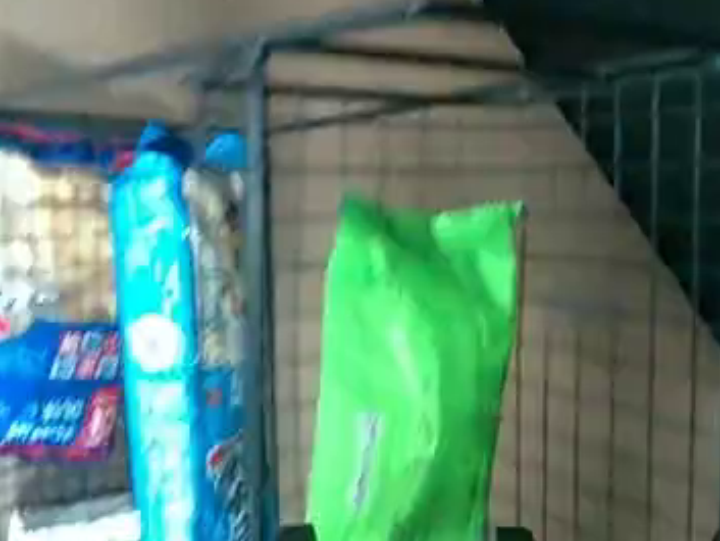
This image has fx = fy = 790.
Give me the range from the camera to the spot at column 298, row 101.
59.9 cm
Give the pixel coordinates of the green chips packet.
column 413, row 417
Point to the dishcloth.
I'd need a view that shows the dishcloth, and this one doesn't.
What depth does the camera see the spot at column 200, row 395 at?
35.5 cm
